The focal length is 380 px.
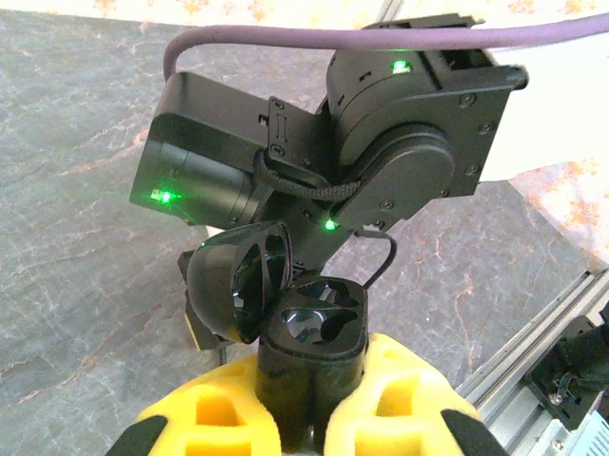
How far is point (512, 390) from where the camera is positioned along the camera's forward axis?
426mm

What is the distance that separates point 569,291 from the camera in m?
0.596

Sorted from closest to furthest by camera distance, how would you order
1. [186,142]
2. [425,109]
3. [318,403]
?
[318,403] < [425,109] < [186,142]

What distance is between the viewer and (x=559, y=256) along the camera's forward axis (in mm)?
643

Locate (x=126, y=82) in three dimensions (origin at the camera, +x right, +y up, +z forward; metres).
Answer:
(-0.238, 0.201, 0.508)

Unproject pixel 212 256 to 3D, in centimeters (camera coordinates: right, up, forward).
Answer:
(-1.7, -0.5, 7.1)

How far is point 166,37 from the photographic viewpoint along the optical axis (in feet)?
2.006

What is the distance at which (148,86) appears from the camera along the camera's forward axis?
1.700 feet

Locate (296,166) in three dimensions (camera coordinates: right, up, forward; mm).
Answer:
(-2, 28, 168)

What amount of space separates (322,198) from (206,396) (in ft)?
0.371

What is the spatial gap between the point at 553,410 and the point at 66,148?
0.622 metres

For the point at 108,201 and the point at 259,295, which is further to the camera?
the point at 108,201

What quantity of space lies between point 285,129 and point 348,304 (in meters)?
0.113

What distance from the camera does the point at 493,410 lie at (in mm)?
397

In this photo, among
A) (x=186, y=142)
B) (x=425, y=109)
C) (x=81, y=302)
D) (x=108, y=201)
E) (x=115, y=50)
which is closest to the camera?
(x=425, y=109)

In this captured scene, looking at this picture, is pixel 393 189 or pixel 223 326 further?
pixel 393 189

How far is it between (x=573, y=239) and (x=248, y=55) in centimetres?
71.8

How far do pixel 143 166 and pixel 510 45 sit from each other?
0.158m

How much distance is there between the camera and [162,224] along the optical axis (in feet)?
1.283

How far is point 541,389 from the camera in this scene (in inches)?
17.07

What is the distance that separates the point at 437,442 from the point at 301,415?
24mm

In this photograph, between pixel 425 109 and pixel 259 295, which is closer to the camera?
pixel 259 295

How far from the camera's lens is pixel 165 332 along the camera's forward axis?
1.068 feet
